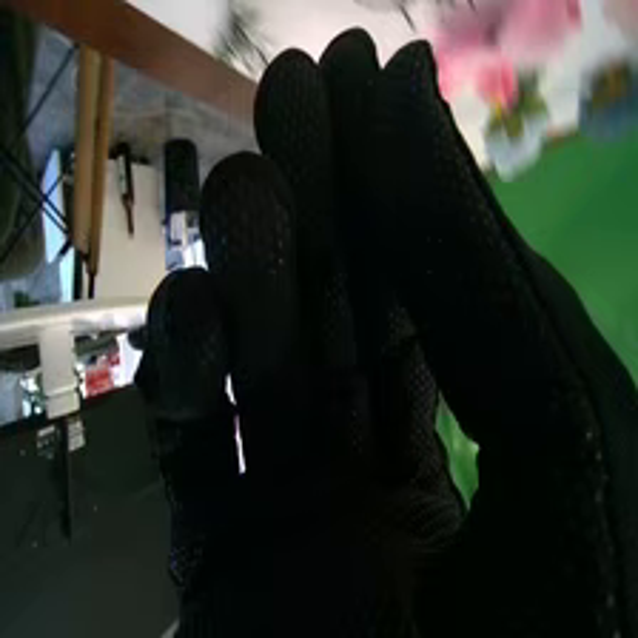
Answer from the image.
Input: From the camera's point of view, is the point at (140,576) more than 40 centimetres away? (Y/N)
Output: Y
